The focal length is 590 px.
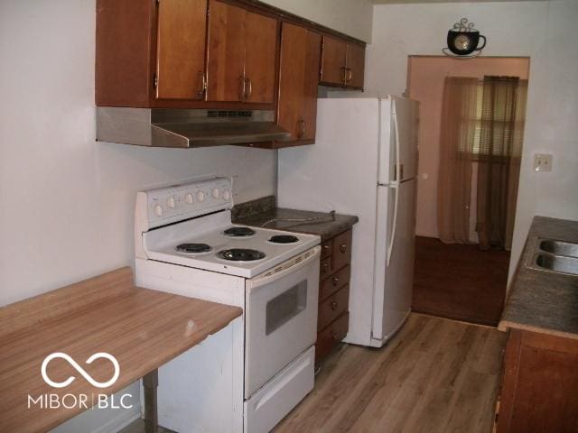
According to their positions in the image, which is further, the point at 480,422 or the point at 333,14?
the point at 333,14

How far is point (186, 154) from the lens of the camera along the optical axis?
3.04m

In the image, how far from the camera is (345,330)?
3746 millimetres

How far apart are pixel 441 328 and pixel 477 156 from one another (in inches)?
129

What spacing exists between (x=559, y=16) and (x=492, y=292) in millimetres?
2422

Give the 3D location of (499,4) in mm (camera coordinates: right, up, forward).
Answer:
(1473, 1480, 4090)

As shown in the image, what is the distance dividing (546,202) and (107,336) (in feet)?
10.4

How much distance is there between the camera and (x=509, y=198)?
22.2 ft

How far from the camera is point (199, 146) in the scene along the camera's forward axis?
2.34m

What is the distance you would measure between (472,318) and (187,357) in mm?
2612

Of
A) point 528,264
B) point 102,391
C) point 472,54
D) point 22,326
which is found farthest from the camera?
point 472,54

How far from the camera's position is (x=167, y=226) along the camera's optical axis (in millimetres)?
2787

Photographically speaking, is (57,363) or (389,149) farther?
(389,149)

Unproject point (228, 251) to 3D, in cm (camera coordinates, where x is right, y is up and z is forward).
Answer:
(-28, -16, 271)

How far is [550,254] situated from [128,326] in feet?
6.72

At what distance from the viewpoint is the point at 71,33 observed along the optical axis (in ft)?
7.45

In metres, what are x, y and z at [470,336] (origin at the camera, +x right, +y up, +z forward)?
(1.28, -0.84, 4.10)

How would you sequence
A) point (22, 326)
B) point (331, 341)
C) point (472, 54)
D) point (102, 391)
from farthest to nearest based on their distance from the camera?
point (472, 54) > point (331, 341) > point (22, 326) > point (102, 391)

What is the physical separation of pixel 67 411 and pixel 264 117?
1.88 meters

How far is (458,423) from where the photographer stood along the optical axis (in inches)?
117

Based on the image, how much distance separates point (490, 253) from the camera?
6805 mm

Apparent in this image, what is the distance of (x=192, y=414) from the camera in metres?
2.66

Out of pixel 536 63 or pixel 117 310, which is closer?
pixel 117 310
